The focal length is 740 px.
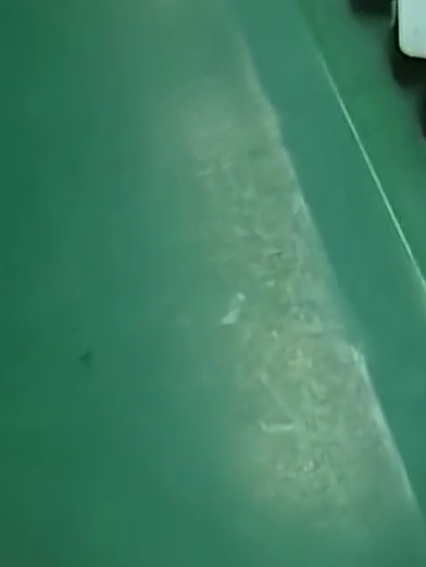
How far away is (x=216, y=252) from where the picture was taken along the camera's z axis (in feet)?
1.341

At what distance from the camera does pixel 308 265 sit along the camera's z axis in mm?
405

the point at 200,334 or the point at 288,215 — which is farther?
the point at 288,215

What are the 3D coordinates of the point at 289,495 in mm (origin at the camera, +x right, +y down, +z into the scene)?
(35, 96, 339)

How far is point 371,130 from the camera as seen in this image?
0.496 m

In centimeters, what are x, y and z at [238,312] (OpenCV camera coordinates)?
(1.3, 1.5, 39.1)

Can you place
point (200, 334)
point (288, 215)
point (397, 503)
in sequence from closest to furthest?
1. point (397, 503)
2. point (200, 334)
3. point (288, 215)

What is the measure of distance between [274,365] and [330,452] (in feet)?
0.167

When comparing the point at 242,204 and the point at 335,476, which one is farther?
the point at 242,204

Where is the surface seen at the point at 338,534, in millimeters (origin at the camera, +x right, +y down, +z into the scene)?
(56, 113, 337)

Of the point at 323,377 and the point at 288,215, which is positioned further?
the point at 288,215

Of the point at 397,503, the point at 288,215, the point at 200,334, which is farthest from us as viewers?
the point at 288,215

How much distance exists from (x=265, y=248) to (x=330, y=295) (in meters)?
0.046

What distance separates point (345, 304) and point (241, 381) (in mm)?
71

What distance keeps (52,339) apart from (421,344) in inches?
7.35

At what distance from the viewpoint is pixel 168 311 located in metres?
0.392

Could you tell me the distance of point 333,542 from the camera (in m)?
0.335

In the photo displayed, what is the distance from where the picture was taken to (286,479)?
0.342 metres

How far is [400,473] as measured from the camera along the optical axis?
13.78 inches

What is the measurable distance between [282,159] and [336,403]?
0.162 m

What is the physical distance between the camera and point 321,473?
0.346 m

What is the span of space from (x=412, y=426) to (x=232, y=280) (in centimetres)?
11.8

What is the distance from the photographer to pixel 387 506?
1.128 ft
